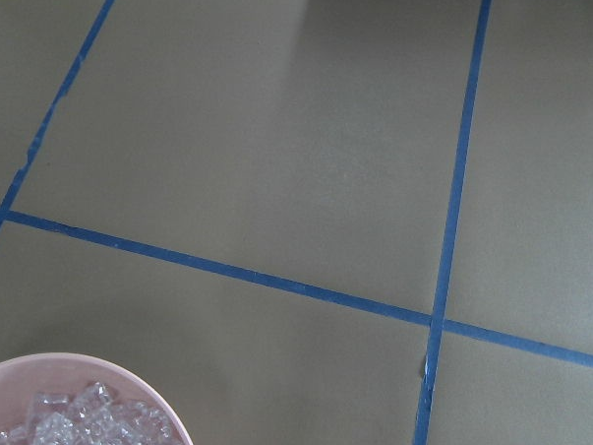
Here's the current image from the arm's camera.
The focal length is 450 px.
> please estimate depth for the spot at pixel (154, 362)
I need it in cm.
37.3 centimetres
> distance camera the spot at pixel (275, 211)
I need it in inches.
16.5 inches
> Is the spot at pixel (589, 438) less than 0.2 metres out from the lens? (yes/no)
no
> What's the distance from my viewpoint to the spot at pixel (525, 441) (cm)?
36.0 centimetres
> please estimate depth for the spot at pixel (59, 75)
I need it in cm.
46.5 centimetres
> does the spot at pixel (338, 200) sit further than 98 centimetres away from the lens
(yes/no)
no
